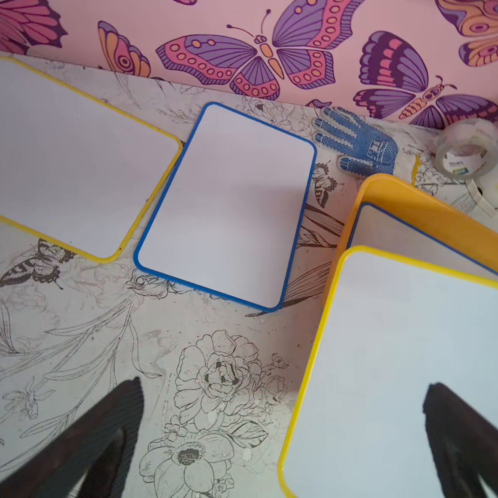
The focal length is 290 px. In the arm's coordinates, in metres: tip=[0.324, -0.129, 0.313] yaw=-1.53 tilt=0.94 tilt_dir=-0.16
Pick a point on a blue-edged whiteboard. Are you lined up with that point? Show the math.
Blue-edged whiteboard: at (219, 238)
Going straight down, the gripper lands at: (220, 386)
Gap right in the image ≈ -0.019 m
Gap up in the image ≈ 0.181 m
Image right, in the arm's axes = (cos(yaw), sin(yaw)) = (cos(-1.53), sin(-1.53)) = (0.041, -0.999)
Image up, in the arm's axes = (-sin(yaw), cos(yaw)) = (0.999, 0.041)
Move = gap right × image right + gap up × image up = -0.019 × (0.041, -0.999) + 0.181 × (0.999, 0.041) = (0.180, 0.026) m
New position = tip + move = (0.324, -0.129) + (0.180, 0.026) = (0.504, -0.103) m
Distance to move = √(0.180² + 0.026²) = 0.182 m
Lined up (within 0.02 m)? 0.182 ≥ 0.02, so no
